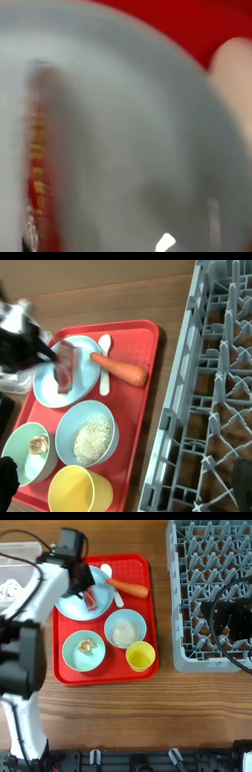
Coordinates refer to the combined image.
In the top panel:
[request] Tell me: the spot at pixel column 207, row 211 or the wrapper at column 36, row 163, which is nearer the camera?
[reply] wrapper at column 36, row 163
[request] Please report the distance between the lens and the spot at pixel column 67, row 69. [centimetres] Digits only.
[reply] 14.2
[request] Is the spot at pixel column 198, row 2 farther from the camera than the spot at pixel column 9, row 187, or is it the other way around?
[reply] spot at pixel column 198, row 2
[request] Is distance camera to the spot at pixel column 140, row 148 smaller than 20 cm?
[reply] Yes.
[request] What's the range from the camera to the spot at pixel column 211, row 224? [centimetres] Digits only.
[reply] 16.2
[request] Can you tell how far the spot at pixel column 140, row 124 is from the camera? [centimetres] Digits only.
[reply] 15.3
